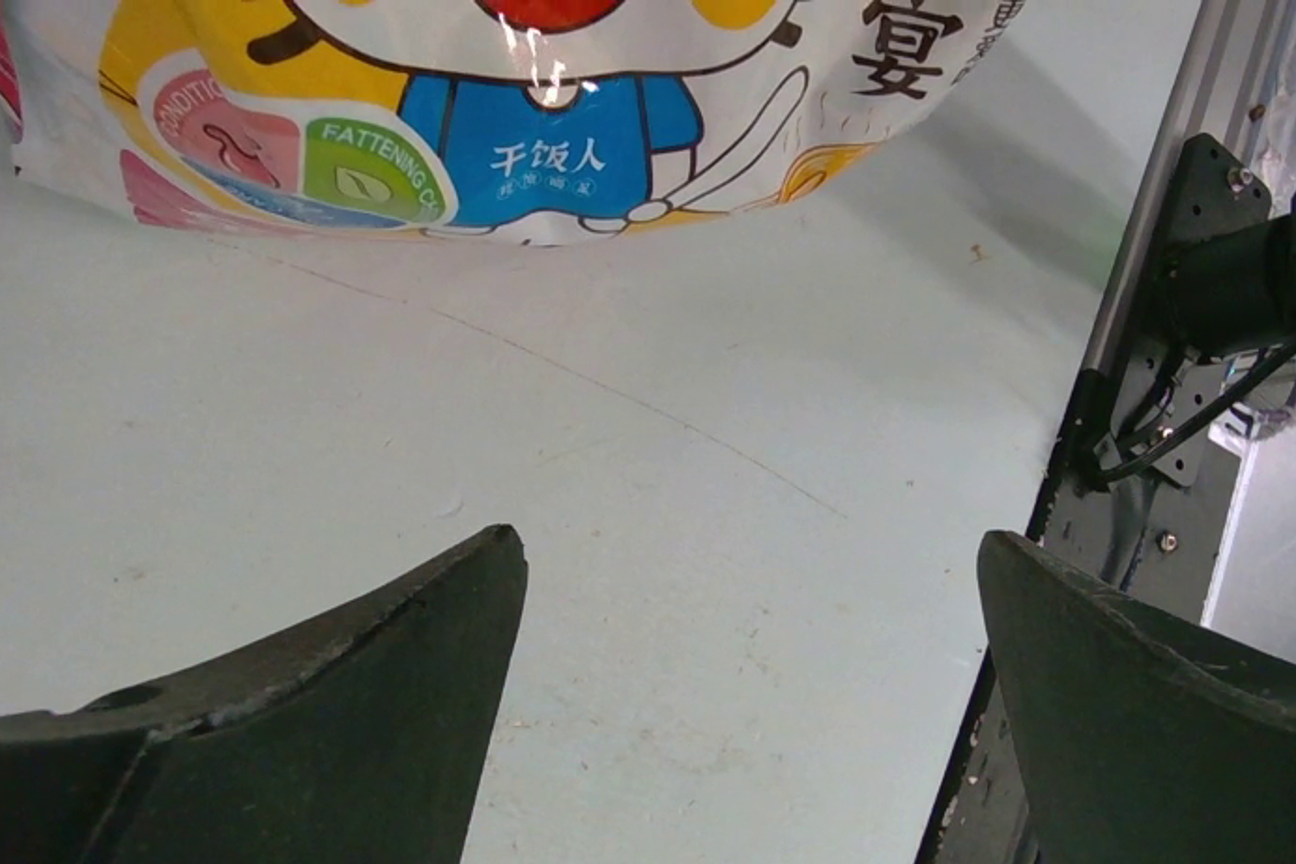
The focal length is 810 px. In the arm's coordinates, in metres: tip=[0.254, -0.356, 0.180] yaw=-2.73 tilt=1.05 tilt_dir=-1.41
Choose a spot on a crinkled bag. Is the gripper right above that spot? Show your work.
Crinkled bag: pixel (543, 122)
Going straight down, the gripper lands at: (571, 545)
Offset right in the image ≈ -0.034 m
Offset up in the image ≈ 0.092 m
Image right, in the arm's axes = (cos(yaw), sin(yaw)) = (cos(-2.73), sin(-2.73)) = (-0.916, -0.400)
Image up, in the arm's axes = (-sin(yaw), cos(yaw)) = (0.400, -0.916)
Move = offset right × image right + offset up × image up = -0.034 × (-0.916, -0.400) + 0.092 × (0.400, -0.916) = (0.068, -0.071) m
Target = tip + move = (0.254, -0.356) + (0.068, -0.071) = (0.322, -0.427) m
Distance to move = √(0.068² + (-0.071)²) = 0.098 m
Lined up (within 0.02 m)? 0.098 ≥ 0.02, so no
